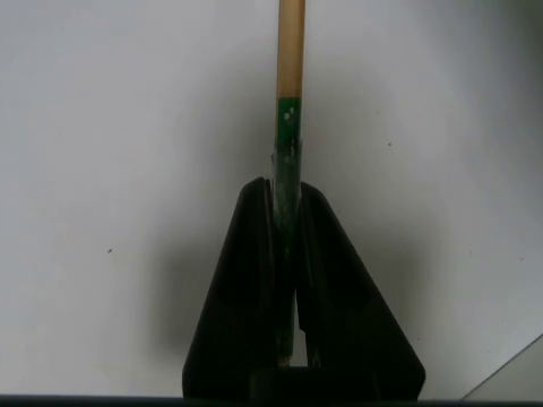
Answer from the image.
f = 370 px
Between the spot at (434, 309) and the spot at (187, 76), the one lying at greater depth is the spot at (434, 309).
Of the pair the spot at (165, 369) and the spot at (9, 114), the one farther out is the spot at (165, 369).
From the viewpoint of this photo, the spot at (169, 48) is 125 millimeters away.
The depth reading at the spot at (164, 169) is 130 millimeters.
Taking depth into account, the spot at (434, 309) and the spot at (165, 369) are 112 millimeters apart.
